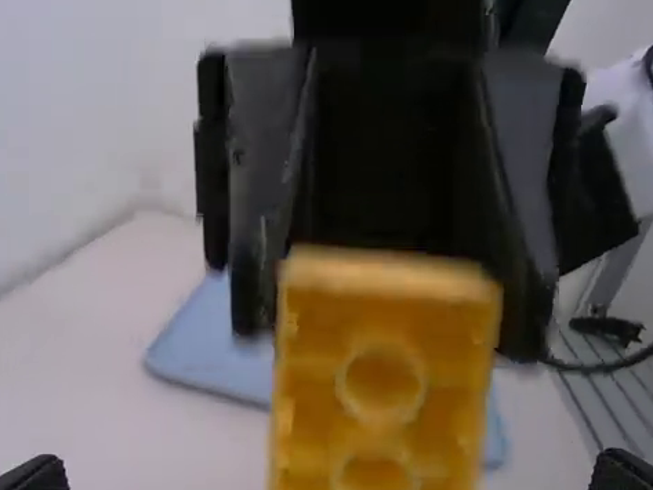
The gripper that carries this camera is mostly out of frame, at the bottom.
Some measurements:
Image-frame vertical shift to point the jaws at the hollow rectangular yellow plastic block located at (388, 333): up
the hollow rectangular yellow plastic block side-to-side offset from the gripper axis (inches; count right as positive): 0.3
